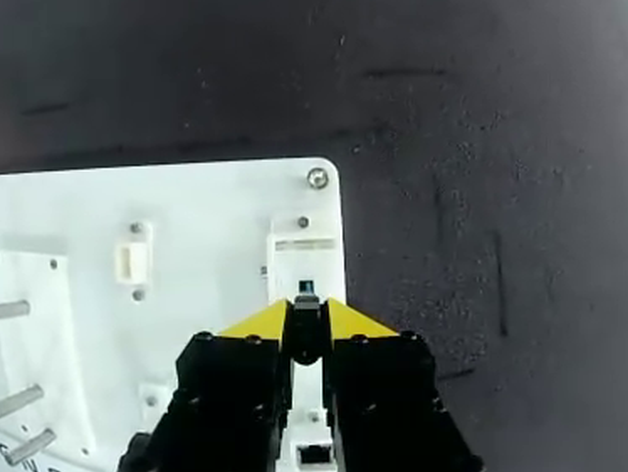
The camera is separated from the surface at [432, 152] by 16.6 cm.
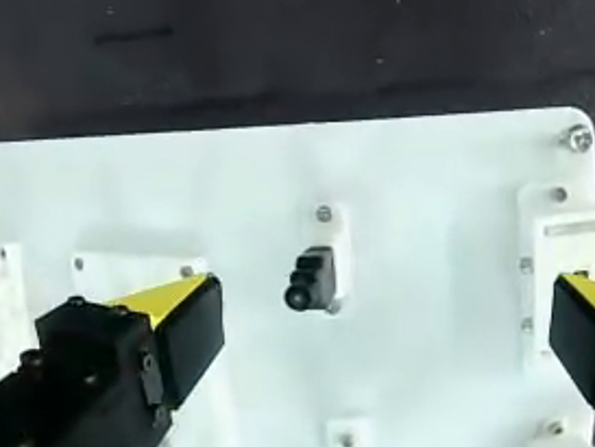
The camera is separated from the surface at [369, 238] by 15.0 cm.
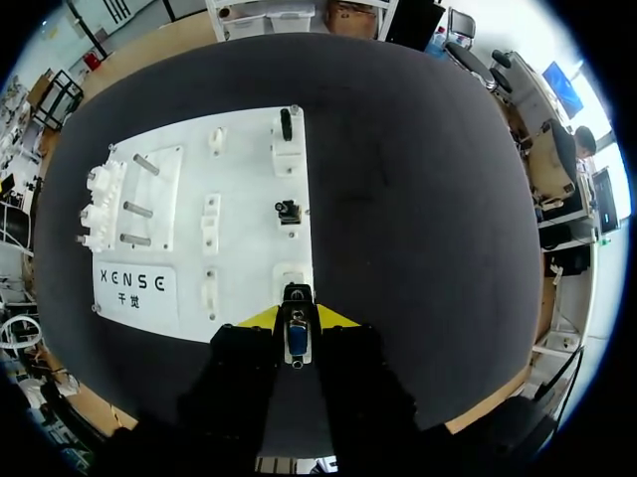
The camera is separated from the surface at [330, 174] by 21.0 cm.
